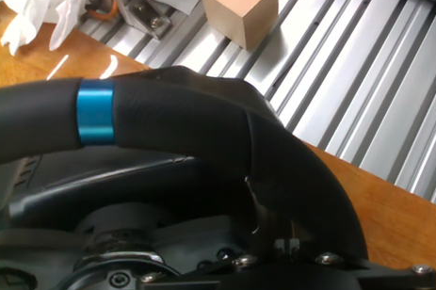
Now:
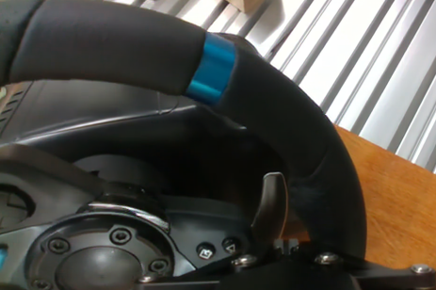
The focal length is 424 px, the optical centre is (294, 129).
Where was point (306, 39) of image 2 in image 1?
[306, 73]
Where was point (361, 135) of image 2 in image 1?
[361, 166]
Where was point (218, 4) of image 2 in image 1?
[219, 43]
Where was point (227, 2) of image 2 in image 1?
[229, 39]
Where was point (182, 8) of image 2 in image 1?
[185, 48]
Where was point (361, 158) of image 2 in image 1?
[361, 189]
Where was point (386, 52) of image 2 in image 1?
[383, 84]
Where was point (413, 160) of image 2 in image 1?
[412, 190]
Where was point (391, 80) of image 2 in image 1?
[388, 111]
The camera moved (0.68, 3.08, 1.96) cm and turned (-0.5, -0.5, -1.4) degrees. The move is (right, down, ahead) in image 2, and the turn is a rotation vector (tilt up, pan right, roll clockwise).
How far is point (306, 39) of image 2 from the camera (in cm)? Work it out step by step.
Match in image 1: (306, 73)
Lens distortion: small
Without the rotation = (306, 73) rotated by (0.5, 0.5, 1.4) degrees = (311, 70)
Disparity in y = 70 - 39 = 31 px
Pixels from centre = 70 - 129 = -59 px
Depth = (focal length * move down - pixels from centre * move ahead) / disparity = (424 * 3.08 - (-59) * 1.96) / 31 = (1305.92 - (-115.64)) / 31 = 1421.56 / 31 = 45.9 cm
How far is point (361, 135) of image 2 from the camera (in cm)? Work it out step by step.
Match in image 1: (361, 166)
Lens distortion: small
Without the rotation = (361, 166) rotated by (0.5, 0.5, 1.4) degrees = (364, 164)
Disparity in y = 164 - 135 = 29 px
Pixels from centre = 164 - 129 = 35 px
Depth = (focal length * move down - pixels from centre * move ahead) / disparity = (424 * 3.08 - 35 * 1.96) / 29 = (1305.92 - 68.6) / 29 = 1237.32 / 29 = 42.7 cm
